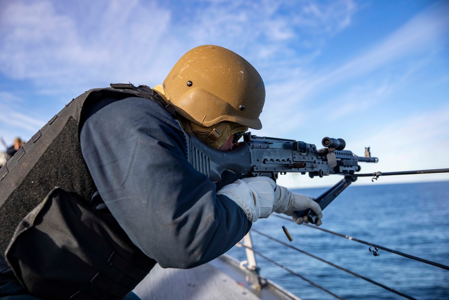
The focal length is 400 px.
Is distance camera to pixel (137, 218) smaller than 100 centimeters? yep
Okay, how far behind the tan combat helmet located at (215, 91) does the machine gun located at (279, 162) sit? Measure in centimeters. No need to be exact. 60 centimeters
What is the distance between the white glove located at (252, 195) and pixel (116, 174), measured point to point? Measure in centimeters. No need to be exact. 36 centimeters
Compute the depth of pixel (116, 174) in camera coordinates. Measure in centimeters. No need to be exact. 76 centimeters
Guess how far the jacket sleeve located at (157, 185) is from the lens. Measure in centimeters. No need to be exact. 74 centimeters
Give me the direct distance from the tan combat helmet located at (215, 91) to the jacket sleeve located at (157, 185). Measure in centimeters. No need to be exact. 36 centimeters
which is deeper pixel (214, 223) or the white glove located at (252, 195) the white glove located at (252, 195)
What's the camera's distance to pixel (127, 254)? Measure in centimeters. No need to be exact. 84 centimeters
